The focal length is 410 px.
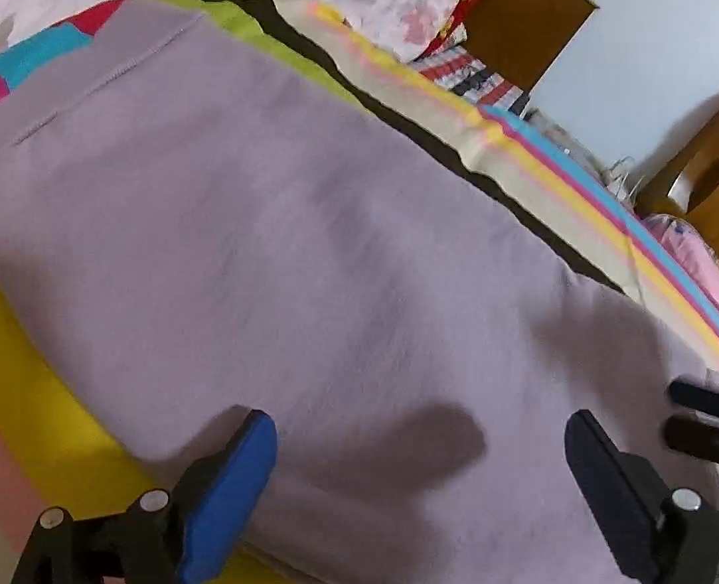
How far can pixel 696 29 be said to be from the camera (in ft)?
2.883

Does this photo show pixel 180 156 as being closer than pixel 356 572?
No

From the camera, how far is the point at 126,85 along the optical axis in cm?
15.3

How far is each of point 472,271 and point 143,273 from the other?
13.8cm

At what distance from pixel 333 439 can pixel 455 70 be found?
124.1cm

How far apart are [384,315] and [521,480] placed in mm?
82

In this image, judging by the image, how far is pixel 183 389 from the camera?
0.367 ft

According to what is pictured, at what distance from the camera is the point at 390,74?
1.035 ft

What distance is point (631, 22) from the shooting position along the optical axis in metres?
0.999

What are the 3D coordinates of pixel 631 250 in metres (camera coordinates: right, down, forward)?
(0.264, -0.044, 0.339)

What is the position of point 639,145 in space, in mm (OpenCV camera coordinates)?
(1055, -595, 1258)

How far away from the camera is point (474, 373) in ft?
0.507

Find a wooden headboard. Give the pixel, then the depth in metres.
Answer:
(524, 19), 1.156 metres

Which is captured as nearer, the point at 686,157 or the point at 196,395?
the point at 196,395

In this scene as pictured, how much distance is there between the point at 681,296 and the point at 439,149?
32.2cm

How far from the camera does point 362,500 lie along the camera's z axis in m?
0.115

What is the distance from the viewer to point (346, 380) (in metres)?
0.133

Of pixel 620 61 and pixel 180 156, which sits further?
pixel 620 61
